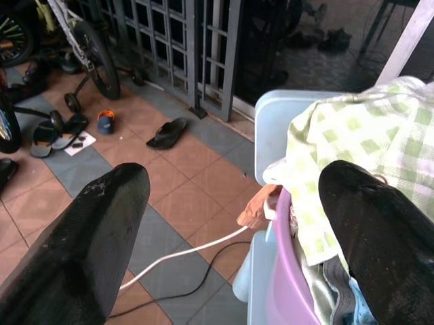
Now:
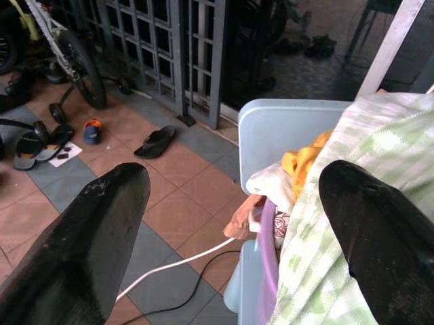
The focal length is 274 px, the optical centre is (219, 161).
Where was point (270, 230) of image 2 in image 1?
[286, 218]
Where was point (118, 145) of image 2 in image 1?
[131, 135]
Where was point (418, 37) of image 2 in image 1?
out of view
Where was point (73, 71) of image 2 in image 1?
[88, 61]
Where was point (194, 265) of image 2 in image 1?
[204, 254]
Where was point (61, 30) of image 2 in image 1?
[77, 21]
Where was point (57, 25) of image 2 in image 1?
[74, 15]
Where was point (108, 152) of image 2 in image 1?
[121, 142]
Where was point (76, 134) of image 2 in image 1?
[91, 124]
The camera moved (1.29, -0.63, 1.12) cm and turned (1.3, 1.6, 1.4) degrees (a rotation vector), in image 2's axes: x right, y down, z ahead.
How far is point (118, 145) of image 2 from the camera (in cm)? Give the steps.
Match in image 1: (131, 135)
Lens distortion: small
Without the rotation = (131, 135) rotated by (-1.3, -1.6, -1.4) degrees = (122, 143)
Parallax in x = 122 - 118 = 4 px, too small to triangulate
Depth by eye ≈ 121.5 cm
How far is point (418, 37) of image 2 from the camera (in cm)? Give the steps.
Match in image 1: out of view, so can't triangulate
Depth by eye ≈ 76.0 cm
